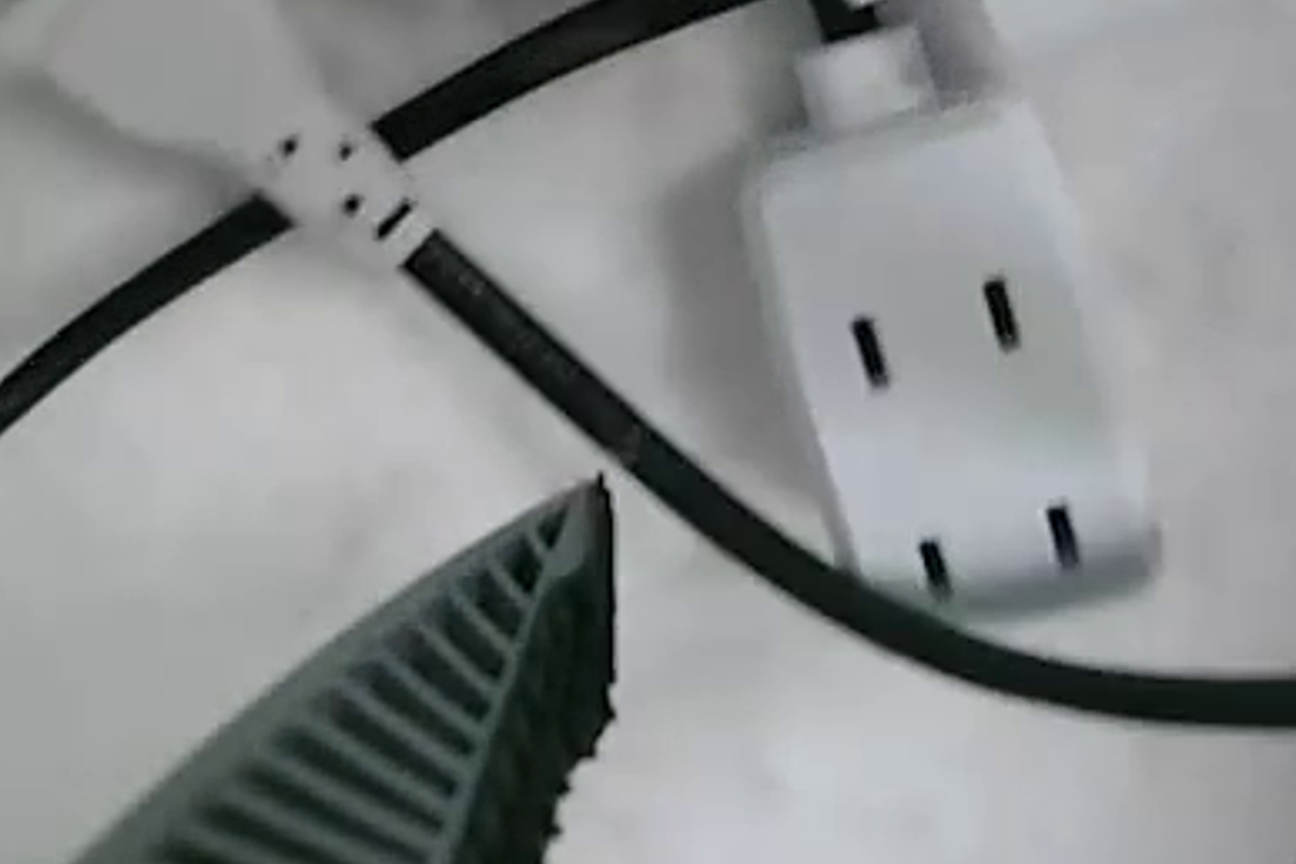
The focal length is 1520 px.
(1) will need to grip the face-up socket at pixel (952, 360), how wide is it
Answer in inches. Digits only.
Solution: 1.0
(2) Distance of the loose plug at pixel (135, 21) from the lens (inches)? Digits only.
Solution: 4.7
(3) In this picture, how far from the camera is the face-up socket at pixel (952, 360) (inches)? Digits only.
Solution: 4.9
